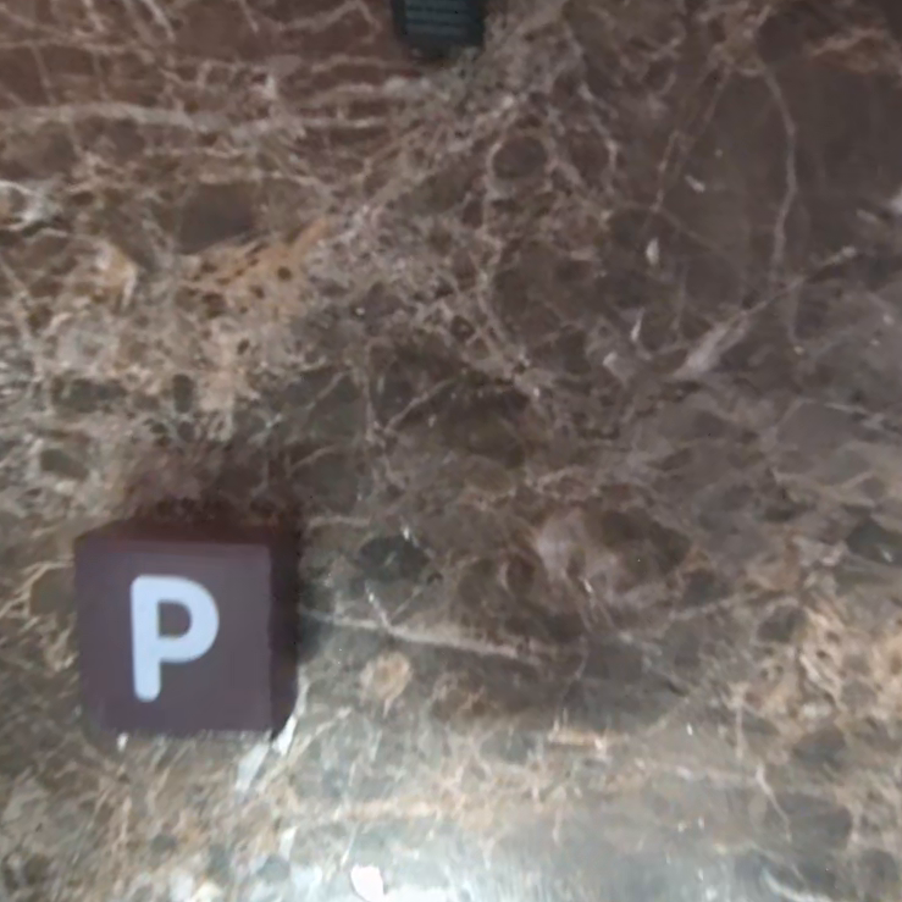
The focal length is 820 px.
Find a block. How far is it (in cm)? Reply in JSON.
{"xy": [184, 598], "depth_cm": 12.3}
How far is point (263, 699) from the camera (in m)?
0.12
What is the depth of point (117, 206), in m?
0.13
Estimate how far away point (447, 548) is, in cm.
13.6
